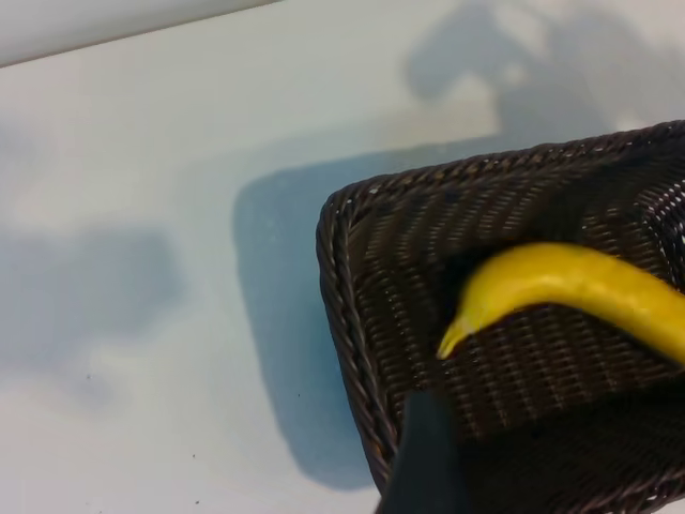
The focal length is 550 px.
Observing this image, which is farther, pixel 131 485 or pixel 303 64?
pixel 303 64

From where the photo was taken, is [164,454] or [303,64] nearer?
[164,454]

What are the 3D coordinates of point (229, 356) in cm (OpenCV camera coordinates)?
(-5.4, 5.1, 25.2)

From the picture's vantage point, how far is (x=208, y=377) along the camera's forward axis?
24.7 cm

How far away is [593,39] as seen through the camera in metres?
0.363

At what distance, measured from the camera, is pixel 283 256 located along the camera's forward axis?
0.272 m

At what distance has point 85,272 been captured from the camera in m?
0.251

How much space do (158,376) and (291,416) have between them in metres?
0.061

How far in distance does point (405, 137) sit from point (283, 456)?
17.6 centimetres

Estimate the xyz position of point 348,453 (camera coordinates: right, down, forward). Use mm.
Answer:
(0, 95, 250)

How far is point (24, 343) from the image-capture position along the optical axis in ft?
0.774

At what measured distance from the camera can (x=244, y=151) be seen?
0.286 m

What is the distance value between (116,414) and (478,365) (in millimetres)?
166

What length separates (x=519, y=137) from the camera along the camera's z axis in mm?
324

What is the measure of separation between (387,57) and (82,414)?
0.243 meters

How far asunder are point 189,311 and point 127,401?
1.79 inches

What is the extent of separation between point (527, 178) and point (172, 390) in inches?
7.11

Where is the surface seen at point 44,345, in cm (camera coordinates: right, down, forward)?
(-13.0, 4.4, 23.7)

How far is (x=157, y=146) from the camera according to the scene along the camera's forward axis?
0.912 ft

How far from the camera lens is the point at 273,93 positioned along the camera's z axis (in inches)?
11.87
